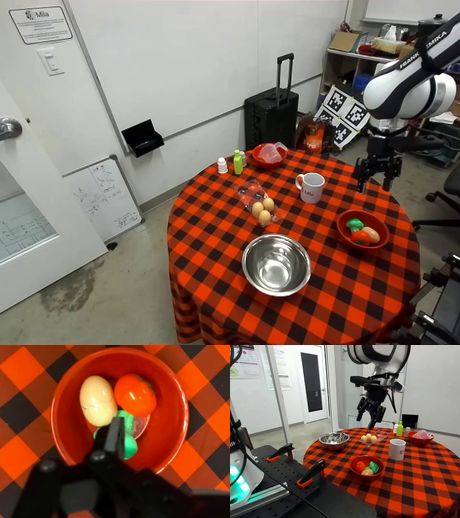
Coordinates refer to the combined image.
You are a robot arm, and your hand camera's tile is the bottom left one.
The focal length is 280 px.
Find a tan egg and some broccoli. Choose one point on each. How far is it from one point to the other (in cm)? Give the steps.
Tan egg: at (97, 402), depth: about 33.9 cm
Broccoli: at (131, 446), depth: about 34.4 cm
Gap across the image: about 6.8 cm
Depth gap = 34.4 - 33.9 = 0.5 cm
Straight-line distance = sqrt(gap across the image^2 + depth gap^2) = sqrt(6.8^2 + 0.5^2) = 6.8 cm
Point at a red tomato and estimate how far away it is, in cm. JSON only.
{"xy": [135, 395], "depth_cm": 33.5}
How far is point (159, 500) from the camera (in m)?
0.085
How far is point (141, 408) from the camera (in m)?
0.340
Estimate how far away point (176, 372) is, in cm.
40.0
